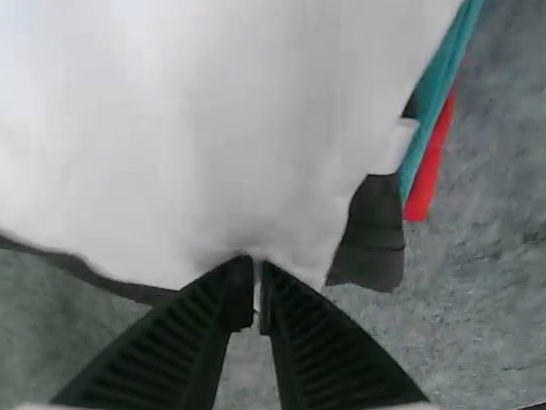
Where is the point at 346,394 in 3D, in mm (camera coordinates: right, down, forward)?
(13, 34, 84)

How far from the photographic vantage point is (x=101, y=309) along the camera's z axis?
0.224 meters

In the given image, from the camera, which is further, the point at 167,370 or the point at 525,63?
the point at 525,63

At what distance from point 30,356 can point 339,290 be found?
0.525ft

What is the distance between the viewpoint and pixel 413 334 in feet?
0.733

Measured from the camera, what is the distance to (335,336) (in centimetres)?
9.9

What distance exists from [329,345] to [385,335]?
140 millimetres

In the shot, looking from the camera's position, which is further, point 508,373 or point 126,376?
point 508,373

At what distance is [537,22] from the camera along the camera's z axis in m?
0.165

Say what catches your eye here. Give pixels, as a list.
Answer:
- black shirt (368, 237)

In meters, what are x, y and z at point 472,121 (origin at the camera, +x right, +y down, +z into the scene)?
(0.079, -0.033, 0.180)

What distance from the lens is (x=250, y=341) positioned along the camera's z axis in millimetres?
227

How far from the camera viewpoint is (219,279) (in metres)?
0.120

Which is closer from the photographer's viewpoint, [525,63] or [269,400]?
[525,63]

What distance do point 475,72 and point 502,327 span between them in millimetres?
123

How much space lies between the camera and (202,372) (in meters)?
0.093

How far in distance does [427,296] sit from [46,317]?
182mm

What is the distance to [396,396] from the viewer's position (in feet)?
0.274
